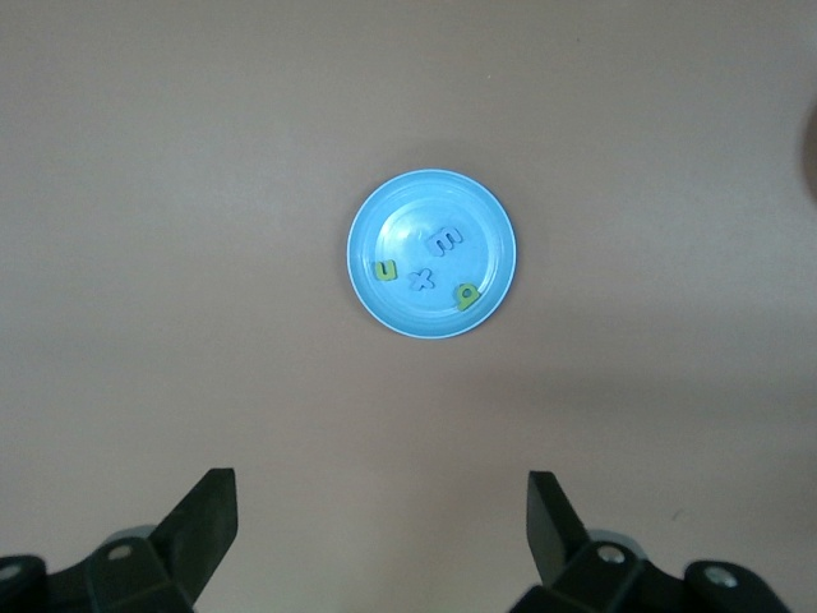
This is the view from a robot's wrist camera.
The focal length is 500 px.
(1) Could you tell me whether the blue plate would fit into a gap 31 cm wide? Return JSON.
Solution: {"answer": true}
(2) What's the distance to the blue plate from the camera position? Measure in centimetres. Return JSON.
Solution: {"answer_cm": 59.9}
